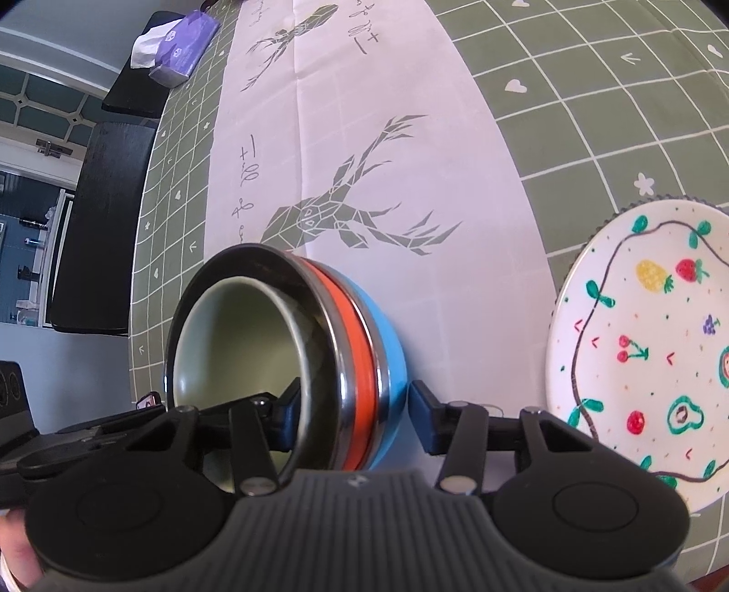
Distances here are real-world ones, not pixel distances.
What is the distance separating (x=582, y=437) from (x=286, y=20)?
533 millimetres

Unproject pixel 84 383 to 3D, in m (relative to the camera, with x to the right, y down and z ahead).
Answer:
(-1.358, 0.378, 1.253)

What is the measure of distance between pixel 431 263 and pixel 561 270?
76 millimetres

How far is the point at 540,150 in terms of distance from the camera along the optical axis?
16.6cm

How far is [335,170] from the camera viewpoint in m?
0.247

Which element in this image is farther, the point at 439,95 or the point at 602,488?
the point at 439,95

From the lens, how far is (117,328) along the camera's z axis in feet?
1.410

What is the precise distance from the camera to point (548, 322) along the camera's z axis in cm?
15.7

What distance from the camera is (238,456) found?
67 mm

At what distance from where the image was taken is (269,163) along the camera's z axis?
29.3cm

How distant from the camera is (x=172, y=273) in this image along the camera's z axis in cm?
36.7

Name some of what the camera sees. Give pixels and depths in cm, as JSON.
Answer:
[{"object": "dark chair", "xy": [105, 218], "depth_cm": 46.6}, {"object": "white plate", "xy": [646, 355], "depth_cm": 11.1}, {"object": "pale green bowl", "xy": [237, 337], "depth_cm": 16.2}, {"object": "purple tissue pack", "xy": [178, 46], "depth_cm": 43.8}]

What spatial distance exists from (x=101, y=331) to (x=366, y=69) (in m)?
0.497

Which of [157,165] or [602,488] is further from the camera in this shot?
[157,165]

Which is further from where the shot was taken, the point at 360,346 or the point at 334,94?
the point at 334,94

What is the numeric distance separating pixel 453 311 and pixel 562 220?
0.267 ft

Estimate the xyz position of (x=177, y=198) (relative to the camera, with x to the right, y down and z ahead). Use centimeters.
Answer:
(-24.0, -14.3, 39.2)

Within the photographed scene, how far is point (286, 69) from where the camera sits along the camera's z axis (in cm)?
30.9
